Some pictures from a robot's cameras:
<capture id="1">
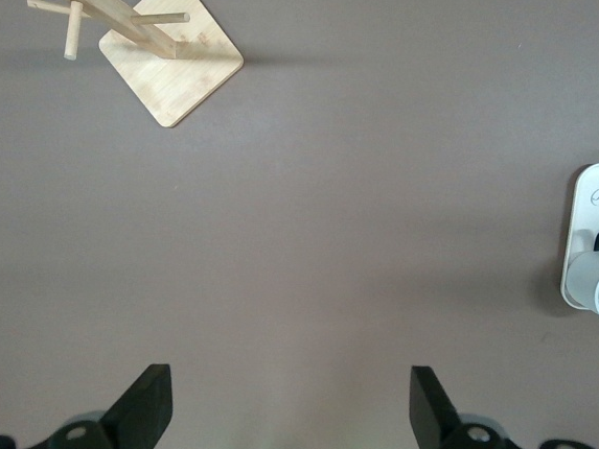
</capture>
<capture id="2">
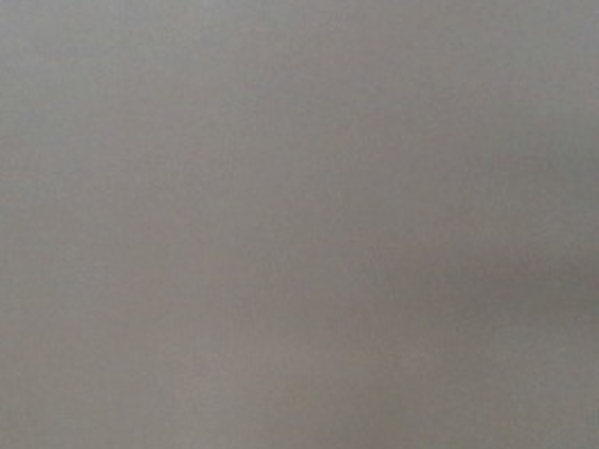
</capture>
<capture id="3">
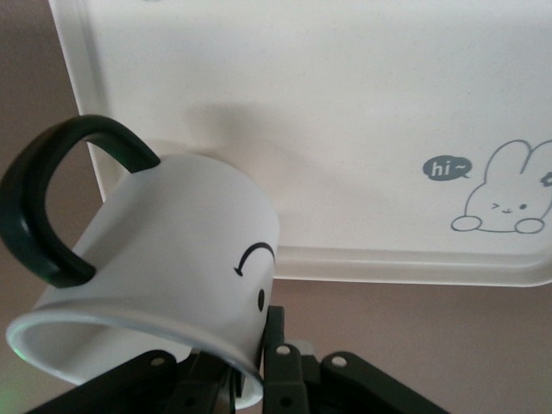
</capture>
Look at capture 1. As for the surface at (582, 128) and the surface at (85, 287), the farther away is the surface at (85, 287).
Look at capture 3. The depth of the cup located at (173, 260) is 12 centimetres.
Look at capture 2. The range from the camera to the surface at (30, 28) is 62 centimetres.
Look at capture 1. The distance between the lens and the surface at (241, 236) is 64 centimetres.
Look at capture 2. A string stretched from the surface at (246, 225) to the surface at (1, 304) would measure 20 centimetres.
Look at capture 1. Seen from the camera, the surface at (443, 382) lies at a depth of 64 centimetres.
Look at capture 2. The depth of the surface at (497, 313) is 65 centimetres.
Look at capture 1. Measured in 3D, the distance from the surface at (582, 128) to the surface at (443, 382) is 44 centimetres.
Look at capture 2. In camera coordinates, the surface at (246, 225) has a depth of 65 centimetres.
